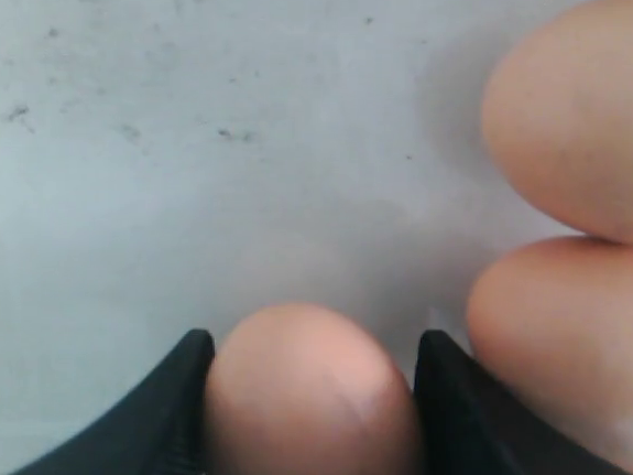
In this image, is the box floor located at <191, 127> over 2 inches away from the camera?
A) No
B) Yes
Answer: B
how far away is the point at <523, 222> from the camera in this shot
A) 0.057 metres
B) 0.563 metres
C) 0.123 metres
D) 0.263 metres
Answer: C
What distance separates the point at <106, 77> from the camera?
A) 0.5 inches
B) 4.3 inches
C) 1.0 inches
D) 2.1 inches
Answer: B
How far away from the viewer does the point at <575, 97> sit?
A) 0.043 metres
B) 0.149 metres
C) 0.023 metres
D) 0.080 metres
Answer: D
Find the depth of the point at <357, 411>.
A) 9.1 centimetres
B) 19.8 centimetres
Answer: A
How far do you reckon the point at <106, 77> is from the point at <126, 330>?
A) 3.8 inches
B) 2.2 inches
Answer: B
